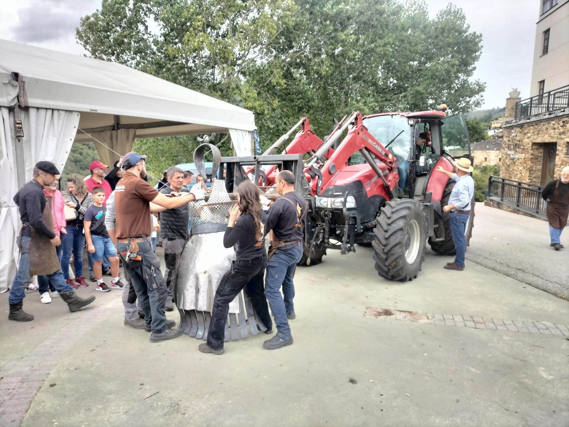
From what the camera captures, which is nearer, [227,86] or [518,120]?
[227,86]

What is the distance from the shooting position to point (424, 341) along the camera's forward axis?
4.11 metres

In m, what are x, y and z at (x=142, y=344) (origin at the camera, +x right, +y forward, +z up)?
(-1.40, 4.05, -1.29)

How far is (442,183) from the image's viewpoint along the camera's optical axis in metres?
7.11

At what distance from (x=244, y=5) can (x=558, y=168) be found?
539 inches

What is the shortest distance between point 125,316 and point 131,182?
1.65 meters

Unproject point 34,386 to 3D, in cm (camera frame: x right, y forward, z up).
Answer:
(-202, 332, -140)

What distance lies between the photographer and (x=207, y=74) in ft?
50.2

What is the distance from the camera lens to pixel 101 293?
5.68 metres

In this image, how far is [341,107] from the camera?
17.4m

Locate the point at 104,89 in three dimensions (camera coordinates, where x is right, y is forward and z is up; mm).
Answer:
(-2853, 6512, 1972)

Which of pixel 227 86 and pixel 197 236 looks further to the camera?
pixel 227 86

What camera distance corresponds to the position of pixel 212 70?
15.2 metres

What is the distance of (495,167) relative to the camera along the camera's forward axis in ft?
101

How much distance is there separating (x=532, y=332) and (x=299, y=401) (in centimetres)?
284

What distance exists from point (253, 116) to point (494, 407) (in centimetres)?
779

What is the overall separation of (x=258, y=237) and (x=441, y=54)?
87.7 feet

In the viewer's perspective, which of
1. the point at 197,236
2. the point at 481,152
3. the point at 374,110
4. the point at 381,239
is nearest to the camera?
the point at 197,236

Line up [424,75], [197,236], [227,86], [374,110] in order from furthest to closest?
[424,75] > [374,110] > [227,86] > [197,236]

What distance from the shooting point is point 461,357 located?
12.4 ft

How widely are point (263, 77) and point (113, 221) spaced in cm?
1244

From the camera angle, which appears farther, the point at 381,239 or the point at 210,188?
the point at 381,239

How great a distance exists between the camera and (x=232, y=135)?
9016mm
